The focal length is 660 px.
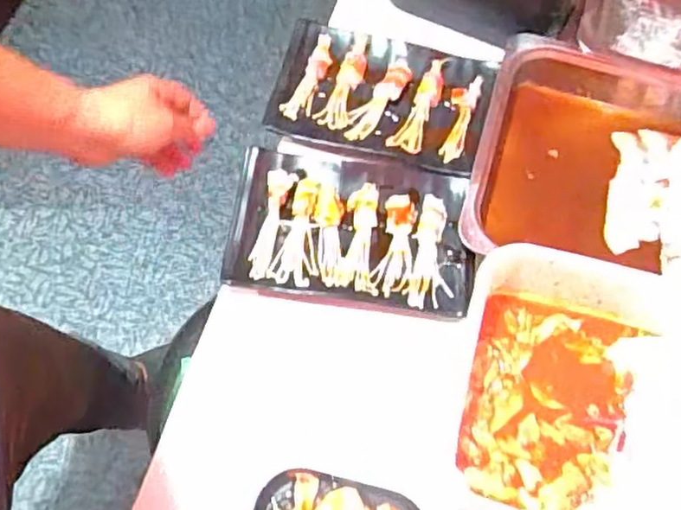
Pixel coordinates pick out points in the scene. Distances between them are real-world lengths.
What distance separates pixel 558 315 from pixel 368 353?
192 millimetres

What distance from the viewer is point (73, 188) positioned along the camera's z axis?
1552 mm

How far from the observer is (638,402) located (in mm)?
648

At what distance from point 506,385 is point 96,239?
3.756ft

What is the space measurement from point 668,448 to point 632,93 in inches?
15.13

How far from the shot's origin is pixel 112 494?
130.4 cm

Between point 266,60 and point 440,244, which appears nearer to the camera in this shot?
point 440,244

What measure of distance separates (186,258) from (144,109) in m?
0.970

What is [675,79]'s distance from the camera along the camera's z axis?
2.460 feet

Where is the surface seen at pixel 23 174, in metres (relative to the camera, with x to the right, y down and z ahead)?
(-0.757, -0.194, 1.553)

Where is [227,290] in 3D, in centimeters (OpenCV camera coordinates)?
(-11.2, 3.5, 64.9)

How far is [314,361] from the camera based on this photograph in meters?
0.661

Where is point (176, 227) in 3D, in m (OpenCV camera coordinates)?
(-0.384, -0.064, 1.535)

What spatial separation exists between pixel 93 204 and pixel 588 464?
4.164 feet

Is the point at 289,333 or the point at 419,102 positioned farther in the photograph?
the point at 419,102

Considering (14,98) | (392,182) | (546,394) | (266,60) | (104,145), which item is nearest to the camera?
(14,98)

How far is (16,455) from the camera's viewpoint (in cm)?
67.7

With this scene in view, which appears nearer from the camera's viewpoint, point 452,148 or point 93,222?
point 452,148

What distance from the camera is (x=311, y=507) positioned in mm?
581

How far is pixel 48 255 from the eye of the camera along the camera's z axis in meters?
1.491

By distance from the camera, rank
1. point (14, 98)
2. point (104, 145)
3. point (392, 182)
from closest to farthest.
1. point (14, 98)
2. point (104, 145)
3. point (392, 182)

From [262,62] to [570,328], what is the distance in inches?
49.67

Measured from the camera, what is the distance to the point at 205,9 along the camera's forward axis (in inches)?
71.18
